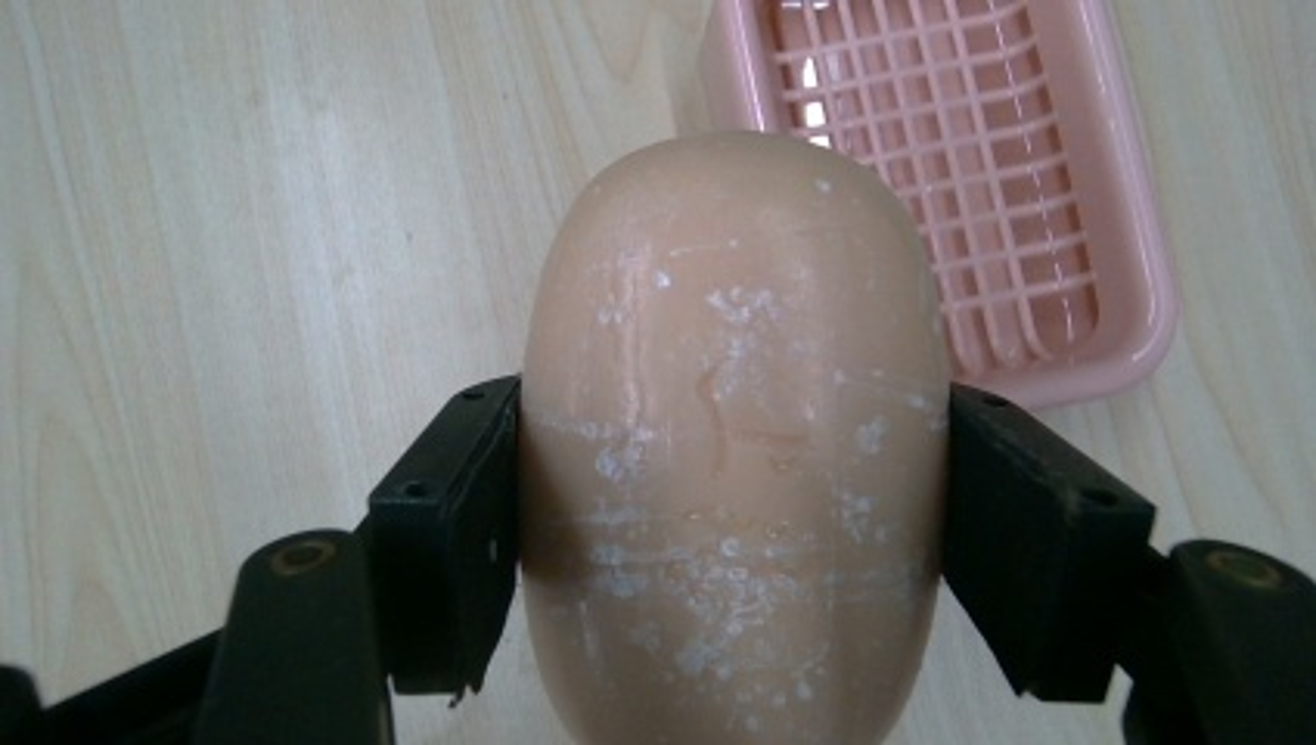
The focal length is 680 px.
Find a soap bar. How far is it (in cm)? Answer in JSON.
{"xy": [737, 383], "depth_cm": 6.8}
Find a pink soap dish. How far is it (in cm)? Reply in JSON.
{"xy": [966, 91], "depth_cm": 15.9}
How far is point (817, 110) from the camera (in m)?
0.161
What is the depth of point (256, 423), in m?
0.175
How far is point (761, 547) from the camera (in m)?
0.067
